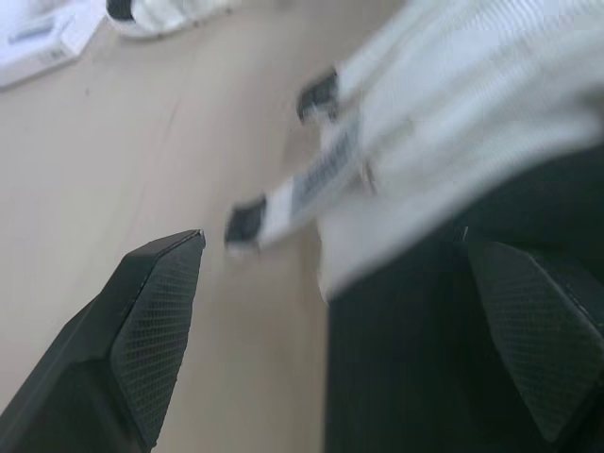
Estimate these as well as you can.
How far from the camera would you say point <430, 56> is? 0.103 meters
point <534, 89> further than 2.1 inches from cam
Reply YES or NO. YES
